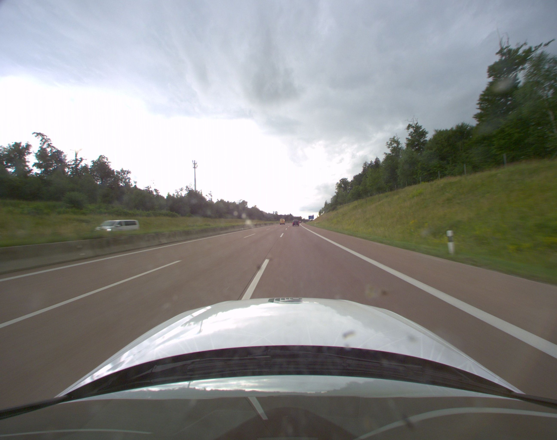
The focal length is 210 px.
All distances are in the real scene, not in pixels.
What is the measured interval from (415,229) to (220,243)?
14846 millimetres

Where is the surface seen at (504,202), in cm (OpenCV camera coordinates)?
(1295, -92, 1214)

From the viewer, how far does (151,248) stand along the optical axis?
12792 mm

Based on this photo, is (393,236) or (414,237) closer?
(414,237)

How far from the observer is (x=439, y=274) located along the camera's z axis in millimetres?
5653

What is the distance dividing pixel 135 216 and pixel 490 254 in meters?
66.6

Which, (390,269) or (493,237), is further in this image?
(493,237)

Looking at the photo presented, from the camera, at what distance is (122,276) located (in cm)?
603

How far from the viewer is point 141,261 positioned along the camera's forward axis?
8248mm

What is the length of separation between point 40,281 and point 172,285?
3989 mm

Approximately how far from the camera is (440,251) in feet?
28.8

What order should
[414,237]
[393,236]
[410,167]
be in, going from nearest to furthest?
1. [414,237]
2. [393,236]
3. [410,167]

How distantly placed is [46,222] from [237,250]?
38134 mm

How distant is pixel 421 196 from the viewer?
24697 mm

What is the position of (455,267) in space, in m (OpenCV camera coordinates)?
(5.35, 1.49, 6.44)

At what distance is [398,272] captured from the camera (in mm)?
5950

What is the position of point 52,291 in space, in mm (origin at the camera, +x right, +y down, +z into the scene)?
(-5355, 1661, 4845)

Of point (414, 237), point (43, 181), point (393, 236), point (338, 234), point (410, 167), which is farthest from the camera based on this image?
point (43, 181)

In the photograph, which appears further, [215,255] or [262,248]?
[262,248]

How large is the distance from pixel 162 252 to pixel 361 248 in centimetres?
1041

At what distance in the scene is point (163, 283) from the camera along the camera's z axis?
208 inches

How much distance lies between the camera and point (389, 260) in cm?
778

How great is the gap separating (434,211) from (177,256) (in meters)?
19.2
